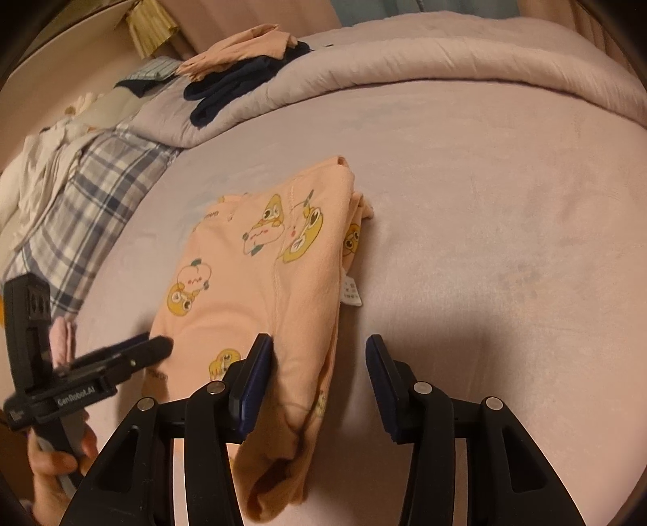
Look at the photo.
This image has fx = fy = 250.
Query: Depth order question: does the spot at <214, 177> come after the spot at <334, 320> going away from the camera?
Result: yes
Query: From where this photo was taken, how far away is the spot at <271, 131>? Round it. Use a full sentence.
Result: Measured from the camera, the spot at <271, 131> is 36 centimetres away.
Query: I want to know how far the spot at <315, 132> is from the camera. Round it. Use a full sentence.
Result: From where the picture was taken, the spot at <315, 132> is about 29 centimetres away.
